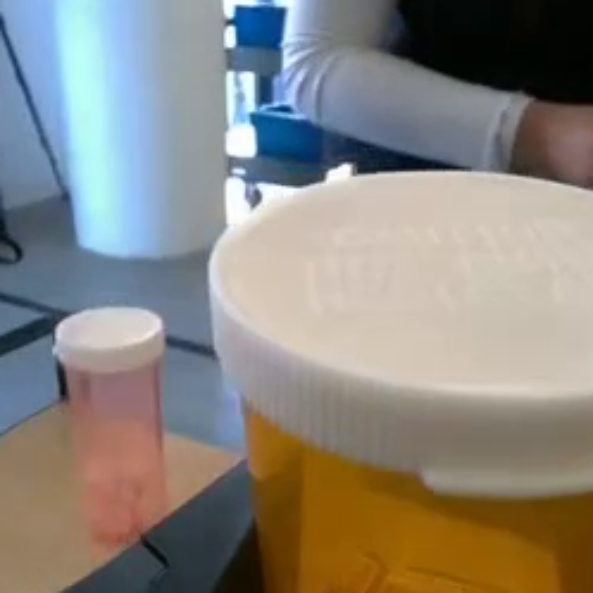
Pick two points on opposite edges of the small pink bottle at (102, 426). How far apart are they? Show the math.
Real size ≈ 2.3 cm
Edge pixels: (69, 427), (160, 425)
Size in pixels = √((160 − 69)² + (427 − 425)²) = 91 px
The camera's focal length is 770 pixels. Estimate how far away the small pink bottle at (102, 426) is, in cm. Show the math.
Depth = focal length × real size / size in pixels = 770 × 2.3 / 91 = 19.5 cm
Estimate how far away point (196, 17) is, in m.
2.573
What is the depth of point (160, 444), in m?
0.213
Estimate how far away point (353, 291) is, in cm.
7.2
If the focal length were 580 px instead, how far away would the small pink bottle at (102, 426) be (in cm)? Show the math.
Depth = focal length × real size / size in pixels = 580 × 2.3 / 91 = 14.7 cm
